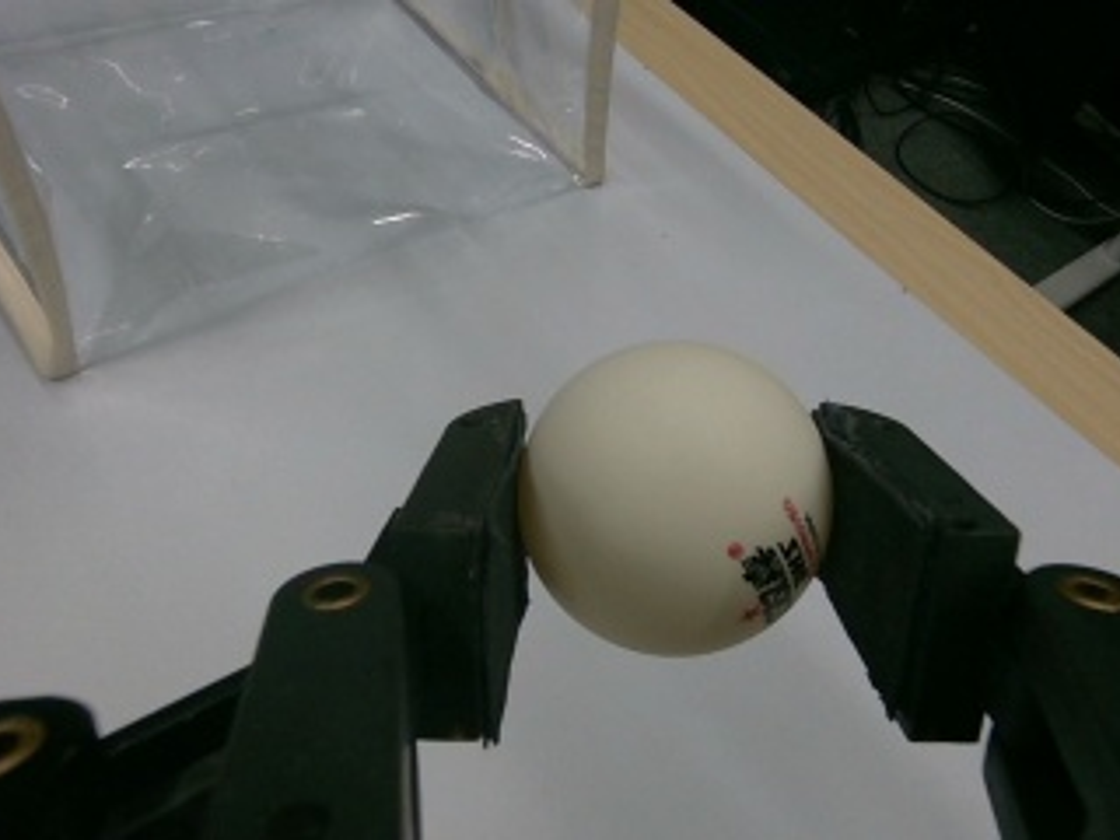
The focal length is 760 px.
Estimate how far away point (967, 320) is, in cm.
39.2
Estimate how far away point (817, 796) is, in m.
0.228
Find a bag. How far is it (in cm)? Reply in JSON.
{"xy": [173, 152], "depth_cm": 33.5}
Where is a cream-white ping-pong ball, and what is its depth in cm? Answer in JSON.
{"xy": [673, 484], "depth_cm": 7.8}
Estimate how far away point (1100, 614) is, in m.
0.064
